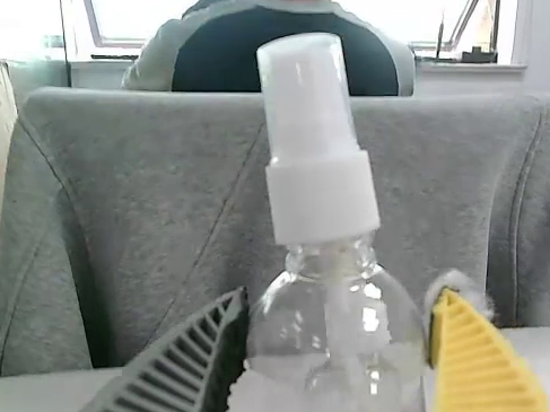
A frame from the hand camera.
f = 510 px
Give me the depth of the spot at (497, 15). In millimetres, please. 2515 mm
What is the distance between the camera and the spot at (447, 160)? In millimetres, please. 392 mm
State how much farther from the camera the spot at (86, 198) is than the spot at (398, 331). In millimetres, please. 274 mm
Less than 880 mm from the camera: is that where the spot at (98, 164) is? yes
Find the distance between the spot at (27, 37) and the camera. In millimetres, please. 1818 mm
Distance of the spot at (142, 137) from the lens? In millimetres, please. 371 mm
